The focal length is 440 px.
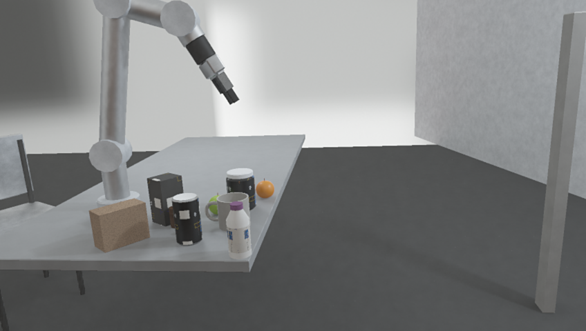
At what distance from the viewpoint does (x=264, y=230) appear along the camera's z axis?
1.21 meters

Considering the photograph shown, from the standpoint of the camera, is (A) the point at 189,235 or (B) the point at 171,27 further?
(B) the point at 171,27

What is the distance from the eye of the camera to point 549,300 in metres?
1.96

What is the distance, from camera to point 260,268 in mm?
2531

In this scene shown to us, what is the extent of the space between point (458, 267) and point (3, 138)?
8.386ft

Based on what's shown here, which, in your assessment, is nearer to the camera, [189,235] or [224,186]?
[189,235]

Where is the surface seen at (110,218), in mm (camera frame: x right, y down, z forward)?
(-453, 133, 1079)

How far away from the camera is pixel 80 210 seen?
141.0cm

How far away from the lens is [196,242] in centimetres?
110.5

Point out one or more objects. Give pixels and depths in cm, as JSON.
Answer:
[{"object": "box", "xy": [163, 195], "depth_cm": 121.7}, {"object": "jar", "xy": [242, 183], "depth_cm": 130.1}, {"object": "bottle", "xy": [238, 232], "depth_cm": 99.8}]

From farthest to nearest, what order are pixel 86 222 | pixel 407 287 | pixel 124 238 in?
pixel 407 287, pixel 86 222, pixel 124 238

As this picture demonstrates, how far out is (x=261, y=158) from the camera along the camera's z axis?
6.662ft

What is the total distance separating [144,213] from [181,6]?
1.956ft

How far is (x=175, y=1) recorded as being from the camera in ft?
4.08

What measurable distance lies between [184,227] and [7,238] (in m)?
0.54

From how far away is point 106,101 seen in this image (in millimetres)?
1314

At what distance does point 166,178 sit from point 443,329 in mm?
1390

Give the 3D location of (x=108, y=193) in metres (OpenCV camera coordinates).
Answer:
(-0.585, 0.089, 1.383)
